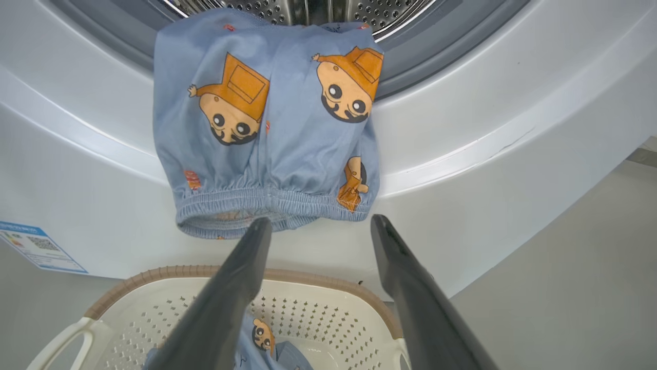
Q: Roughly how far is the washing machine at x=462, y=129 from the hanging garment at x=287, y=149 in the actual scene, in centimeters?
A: 13.0
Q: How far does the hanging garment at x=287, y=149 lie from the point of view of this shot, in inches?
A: 6.1
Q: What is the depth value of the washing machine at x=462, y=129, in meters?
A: 0.187
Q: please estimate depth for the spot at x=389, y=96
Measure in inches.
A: 6.8
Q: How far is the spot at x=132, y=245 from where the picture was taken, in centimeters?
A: 26.5
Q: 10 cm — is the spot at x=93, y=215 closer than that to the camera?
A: no
